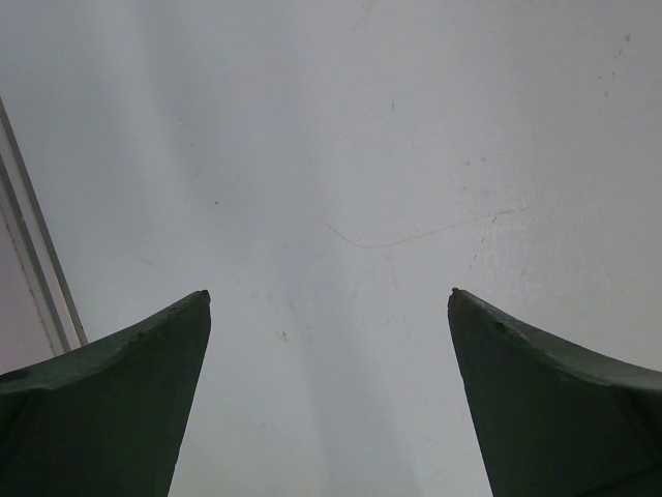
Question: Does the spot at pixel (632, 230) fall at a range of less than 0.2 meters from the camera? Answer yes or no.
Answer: no

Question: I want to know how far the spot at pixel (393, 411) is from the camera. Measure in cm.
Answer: 37.1 centimeters

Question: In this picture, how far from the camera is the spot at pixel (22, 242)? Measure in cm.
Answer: 35.3 centimeters

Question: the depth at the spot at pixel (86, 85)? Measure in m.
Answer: 0.308 meters

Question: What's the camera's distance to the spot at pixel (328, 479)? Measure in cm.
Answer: 38.7 centimeters

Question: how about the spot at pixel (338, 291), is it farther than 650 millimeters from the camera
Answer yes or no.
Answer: no

